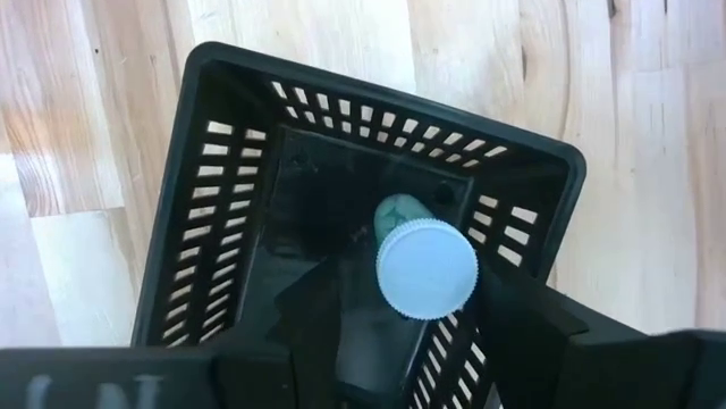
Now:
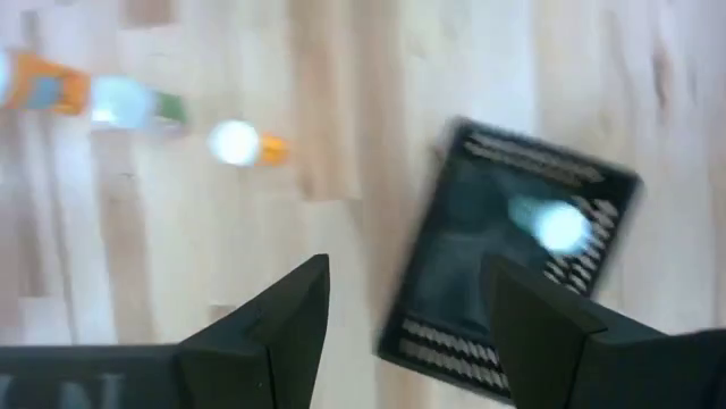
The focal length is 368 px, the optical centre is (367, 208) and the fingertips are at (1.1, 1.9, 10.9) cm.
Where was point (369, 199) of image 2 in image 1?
[137, 203]
